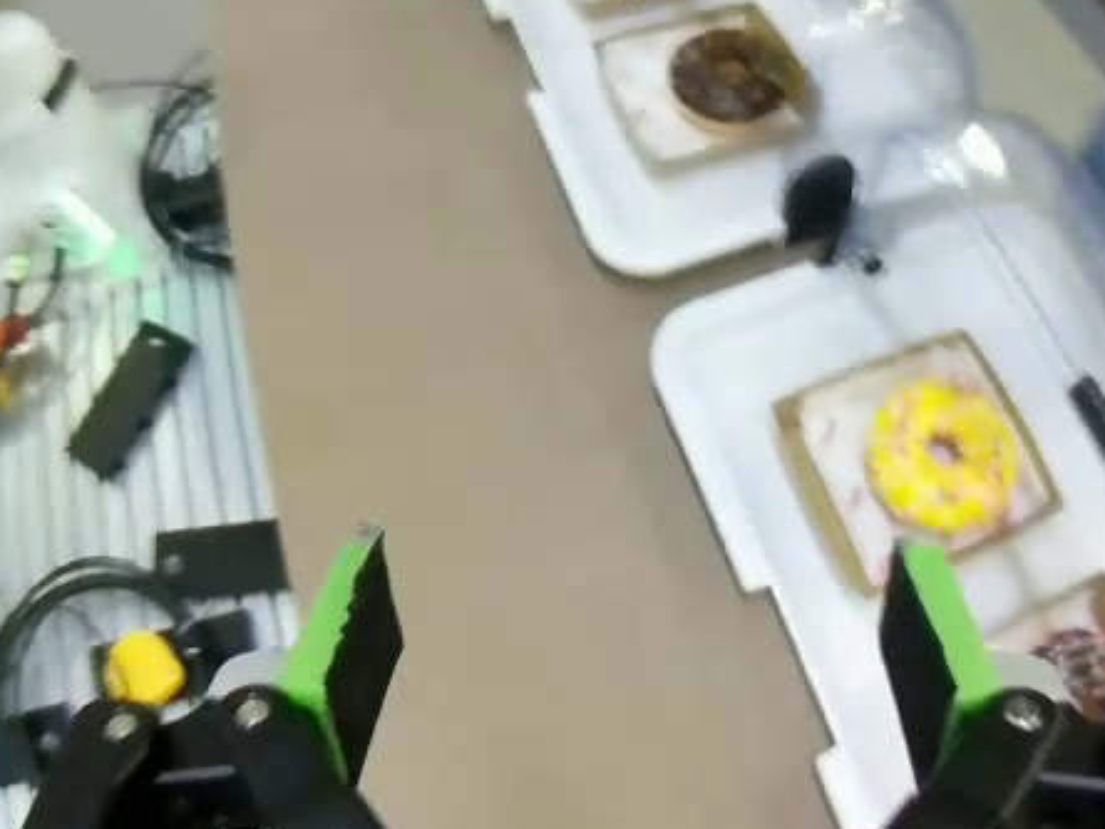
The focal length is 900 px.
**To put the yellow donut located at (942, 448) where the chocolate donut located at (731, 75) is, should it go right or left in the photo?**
left

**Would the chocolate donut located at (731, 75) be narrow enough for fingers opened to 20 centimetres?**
yes

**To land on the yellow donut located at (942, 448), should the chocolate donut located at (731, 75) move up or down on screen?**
down

